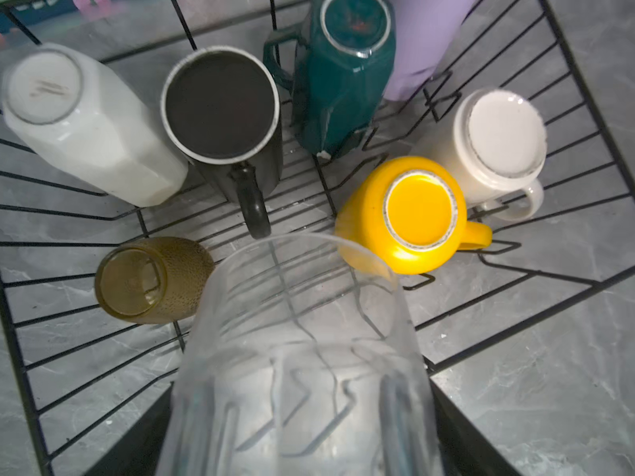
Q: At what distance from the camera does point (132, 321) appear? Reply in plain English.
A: It's roughly 177 mm from the lens.
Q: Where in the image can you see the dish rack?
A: (548, 309)
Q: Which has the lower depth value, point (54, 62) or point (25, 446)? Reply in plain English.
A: I'd say point (54, 62).
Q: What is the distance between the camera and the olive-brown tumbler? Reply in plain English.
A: The depth is 179 mm.
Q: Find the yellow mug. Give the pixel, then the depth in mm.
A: (405, 214), 180 mm
